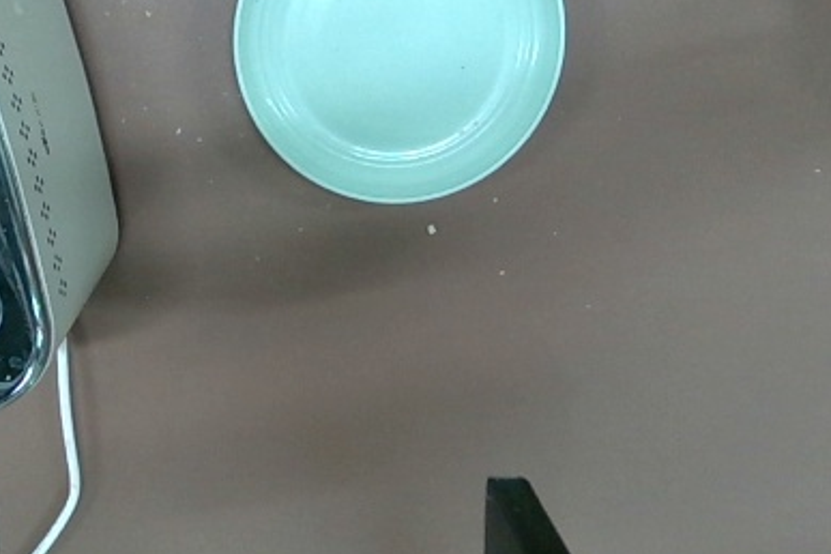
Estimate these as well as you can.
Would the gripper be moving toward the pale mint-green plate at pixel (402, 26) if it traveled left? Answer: No.
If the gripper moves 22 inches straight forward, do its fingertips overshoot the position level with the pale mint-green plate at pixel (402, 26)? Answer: Yes.
